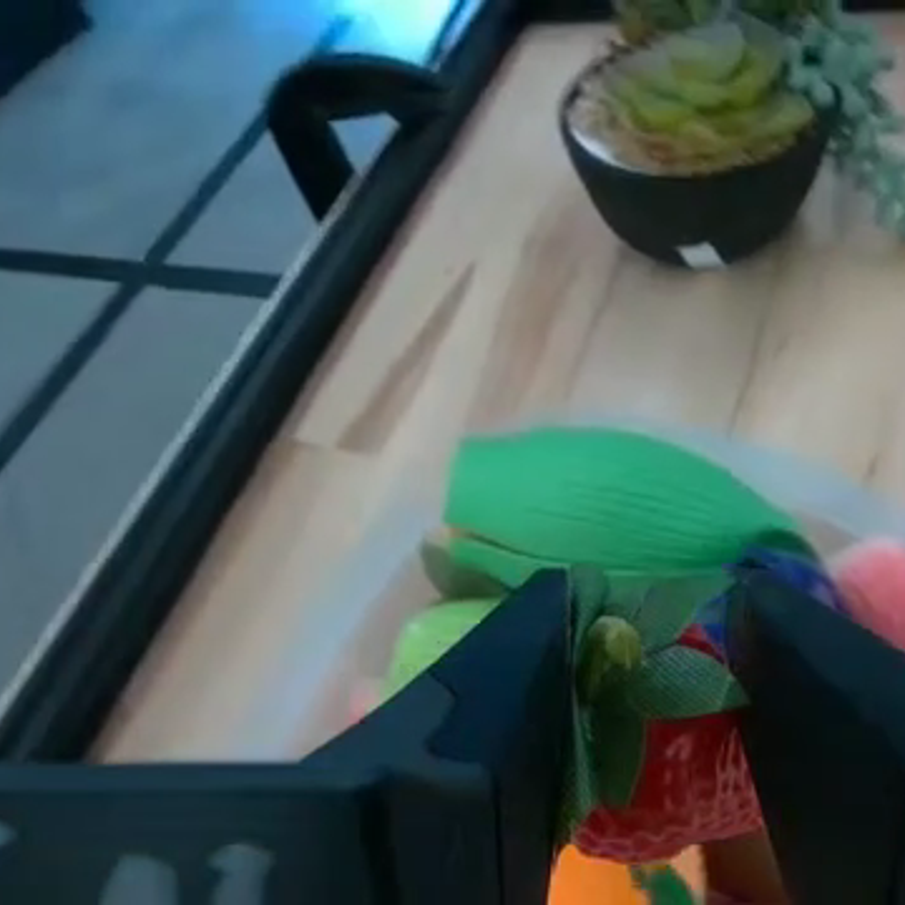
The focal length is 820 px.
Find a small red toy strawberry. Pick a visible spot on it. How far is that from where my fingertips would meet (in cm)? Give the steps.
Where the fingertips would meet: at (644, 604), depth ≈ 11.0 cm
Small red toy strawberry: at (657, 790), depth ≈ 9.8 cm
Forward = object depth − fingertip depth = 9.8 − 11.0 = -1.2 cm
Right of the fingertips ≈ 0.1 cm
Down from the fingertips ≈ 2.1 cm
Total distance = √(forward² + right² + down²) = √((-1.2)² + 0.1² + 2.1²) = 2.4 cm
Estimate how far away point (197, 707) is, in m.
0.26
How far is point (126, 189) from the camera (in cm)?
210.2
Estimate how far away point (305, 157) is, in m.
0.43
